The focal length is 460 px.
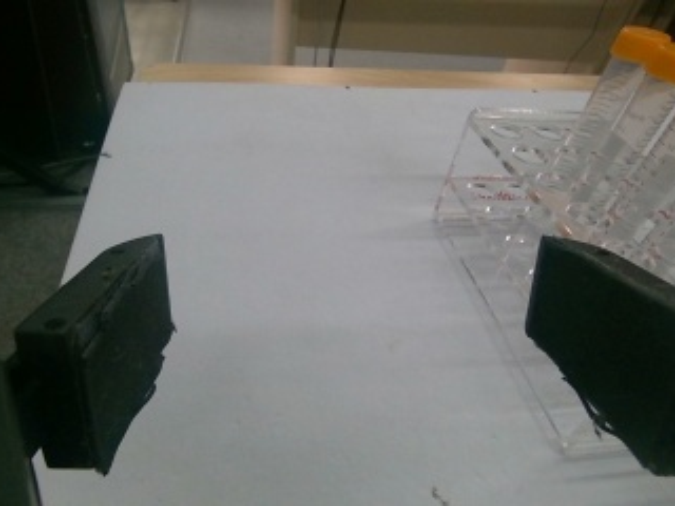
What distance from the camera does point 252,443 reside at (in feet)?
0.566

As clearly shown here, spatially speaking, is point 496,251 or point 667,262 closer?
point 667,262

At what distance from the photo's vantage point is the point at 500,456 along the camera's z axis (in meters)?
0.185

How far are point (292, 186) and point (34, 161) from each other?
1261mm

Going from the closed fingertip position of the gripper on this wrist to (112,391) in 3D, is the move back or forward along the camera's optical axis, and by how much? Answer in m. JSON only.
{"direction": "back", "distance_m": 0.042}

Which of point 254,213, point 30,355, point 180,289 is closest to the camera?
point 30,355

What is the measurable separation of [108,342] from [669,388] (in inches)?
3.39

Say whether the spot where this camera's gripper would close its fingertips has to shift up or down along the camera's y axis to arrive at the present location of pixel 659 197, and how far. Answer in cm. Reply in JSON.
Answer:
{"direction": "up", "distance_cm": 2.7}

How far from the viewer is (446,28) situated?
157.7 cm

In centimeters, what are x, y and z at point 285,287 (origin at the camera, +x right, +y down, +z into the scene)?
(-2.7, 1.8, 23.5)

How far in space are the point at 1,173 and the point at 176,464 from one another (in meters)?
1.420

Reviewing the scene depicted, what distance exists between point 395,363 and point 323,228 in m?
0.098

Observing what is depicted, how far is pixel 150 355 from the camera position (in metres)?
0.082

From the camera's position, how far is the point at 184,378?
0.619 ft

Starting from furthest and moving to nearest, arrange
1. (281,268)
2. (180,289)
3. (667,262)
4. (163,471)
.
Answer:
(281,268) > (180,289) > (667,262) > (163,471)

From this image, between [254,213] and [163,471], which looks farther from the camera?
[254,213]

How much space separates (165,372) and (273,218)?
0.117 metres

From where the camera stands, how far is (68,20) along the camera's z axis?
1122 mm

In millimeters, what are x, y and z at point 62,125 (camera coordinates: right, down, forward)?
(-772, -358, 1220)

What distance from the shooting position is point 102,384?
0.220ft

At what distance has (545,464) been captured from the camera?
0.185 m

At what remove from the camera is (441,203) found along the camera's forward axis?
310 millimetres

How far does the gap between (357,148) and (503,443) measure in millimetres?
232

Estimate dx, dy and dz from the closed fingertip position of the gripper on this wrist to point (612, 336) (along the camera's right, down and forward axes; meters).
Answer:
(0.047, 0.012, -0.029)

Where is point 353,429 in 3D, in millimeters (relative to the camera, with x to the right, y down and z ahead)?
(6, 70, 184)

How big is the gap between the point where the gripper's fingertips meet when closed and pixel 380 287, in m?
0.136

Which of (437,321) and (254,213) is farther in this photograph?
(254,213)
